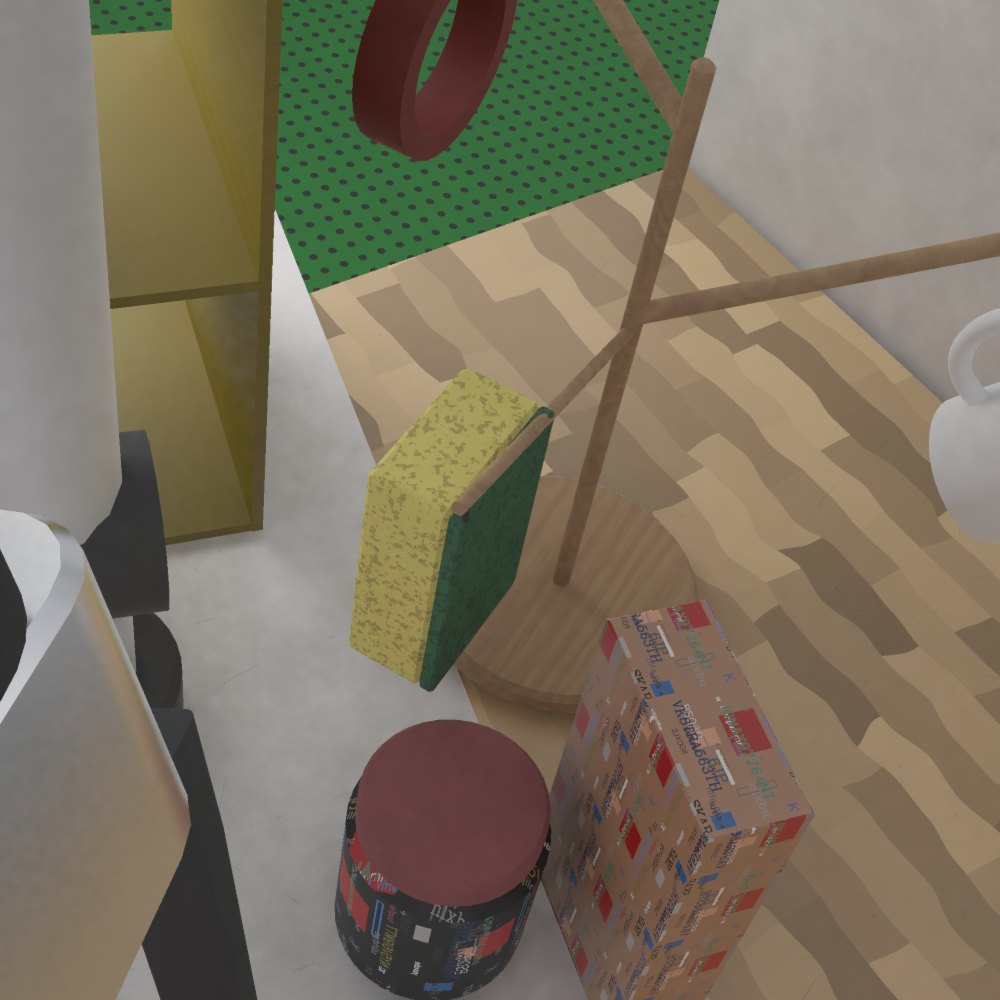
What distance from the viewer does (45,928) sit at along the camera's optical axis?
0.22m

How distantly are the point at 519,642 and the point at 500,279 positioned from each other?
0.27 meters

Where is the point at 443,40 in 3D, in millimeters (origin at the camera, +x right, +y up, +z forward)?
(-87, 705, 2387)

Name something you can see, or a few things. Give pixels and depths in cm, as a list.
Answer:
- sponge (429, 545): 54.5 cm
- box (666, 810): 52.9 cm

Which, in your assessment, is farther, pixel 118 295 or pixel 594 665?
pixel 118 295

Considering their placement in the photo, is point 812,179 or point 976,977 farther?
point 812,179

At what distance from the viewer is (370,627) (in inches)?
23.55

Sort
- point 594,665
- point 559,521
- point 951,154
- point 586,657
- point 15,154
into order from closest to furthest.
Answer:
point 15,154 < point 594,665 < point 586,657 < point 559,521 < point 951,154

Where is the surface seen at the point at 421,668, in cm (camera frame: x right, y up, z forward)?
(-3.0, -6.5, 60.1)

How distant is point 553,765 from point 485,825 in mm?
140

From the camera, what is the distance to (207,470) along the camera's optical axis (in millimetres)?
790

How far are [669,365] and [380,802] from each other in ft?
1.30

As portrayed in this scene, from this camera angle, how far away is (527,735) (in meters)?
0.72

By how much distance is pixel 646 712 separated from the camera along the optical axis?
0.53 m

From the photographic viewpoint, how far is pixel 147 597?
0.59 metres

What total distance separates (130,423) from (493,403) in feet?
0.99

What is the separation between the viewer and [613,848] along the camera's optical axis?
1.918 feet

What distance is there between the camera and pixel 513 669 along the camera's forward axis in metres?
0.73
